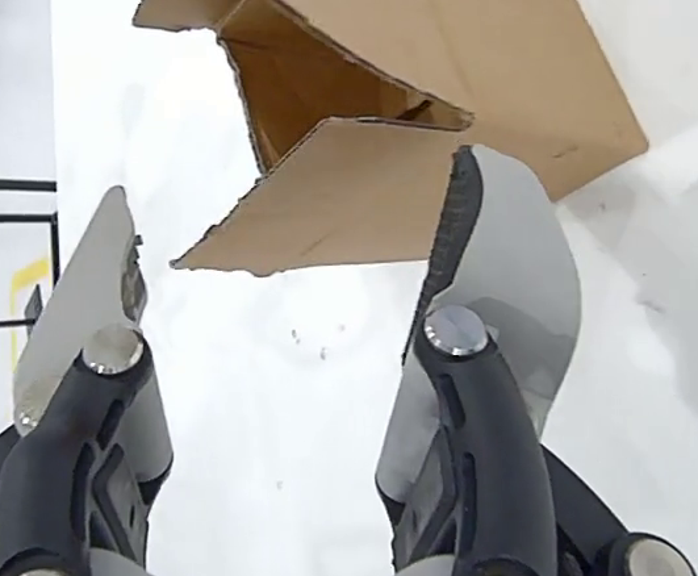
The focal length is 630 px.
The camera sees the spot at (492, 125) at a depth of 14 cm.
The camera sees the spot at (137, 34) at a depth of 43 cm.
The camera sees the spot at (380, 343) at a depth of 26 cm.
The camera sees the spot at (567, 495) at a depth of 8 cm.
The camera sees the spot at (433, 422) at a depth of 9 cm.
